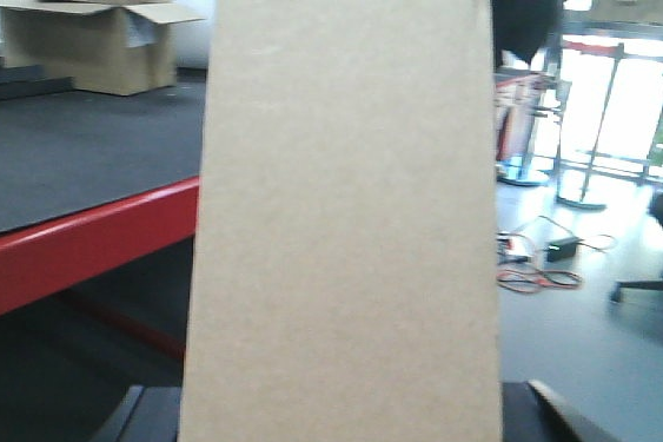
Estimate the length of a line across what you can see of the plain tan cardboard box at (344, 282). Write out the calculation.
Real span ≈ 4.5 cm
Edge pixels: (192, 282), (496, 282)
Span in the image = 496 - 192 = 304 px
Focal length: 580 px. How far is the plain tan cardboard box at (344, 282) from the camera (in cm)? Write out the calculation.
Depth = focal length · real span / span in the image = 580 · 4.5 / 304 = 8.6 cm
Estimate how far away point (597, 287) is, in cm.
230.3
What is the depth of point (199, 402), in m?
0.084
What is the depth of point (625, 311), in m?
2.135
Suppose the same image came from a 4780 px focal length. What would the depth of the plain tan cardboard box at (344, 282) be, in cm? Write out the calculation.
Depth = focal length · real span / span in the image = 4780 · 4.5 / 304 = 70.8 cm
